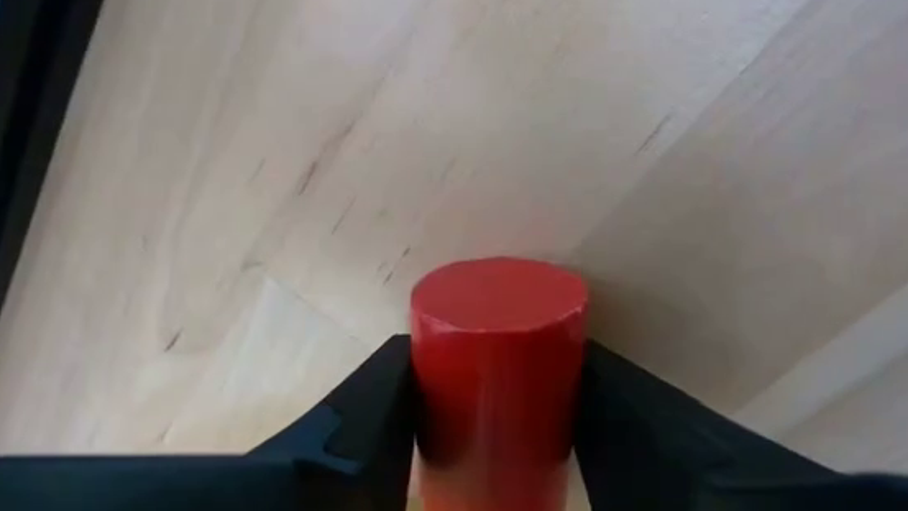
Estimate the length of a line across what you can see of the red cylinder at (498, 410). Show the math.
Physical size ~ 2.4 cm
Endpoints: (426, 410), (573, 410)
Apparent size = 573 - 426 = 147 px
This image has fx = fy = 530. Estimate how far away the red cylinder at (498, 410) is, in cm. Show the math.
Depth = focal length * physical size / apparent size = 530 * 2.4 / 147 = 8.7 cm
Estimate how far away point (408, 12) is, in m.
0.075
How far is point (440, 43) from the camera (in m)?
0.076
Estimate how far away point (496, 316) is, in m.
0.078
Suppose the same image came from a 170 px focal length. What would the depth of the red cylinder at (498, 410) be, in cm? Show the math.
Depth = focal length * physical size / apparent size = 170 * 2.4 / 147 = 2.8 cm
